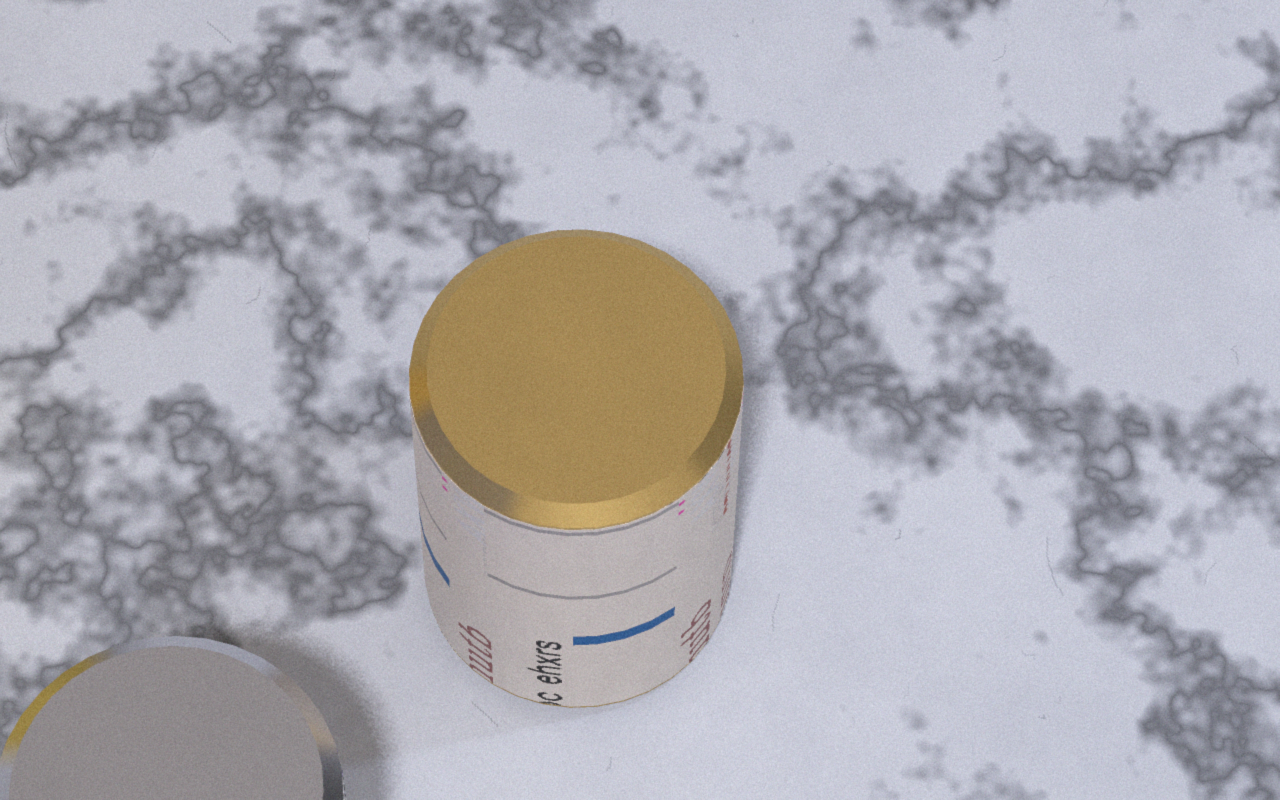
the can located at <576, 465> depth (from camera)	962 mm
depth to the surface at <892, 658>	1062 mm
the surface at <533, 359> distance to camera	974 mm
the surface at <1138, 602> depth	1069 mm
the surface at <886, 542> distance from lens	1076 mm
